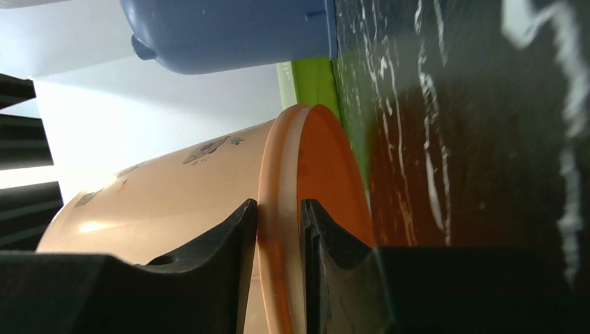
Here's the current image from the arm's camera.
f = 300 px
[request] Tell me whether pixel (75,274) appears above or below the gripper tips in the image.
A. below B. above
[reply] A. below
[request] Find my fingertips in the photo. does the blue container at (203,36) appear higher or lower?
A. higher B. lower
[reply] A. higher
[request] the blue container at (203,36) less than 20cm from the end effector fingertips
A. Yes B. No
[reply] B. No
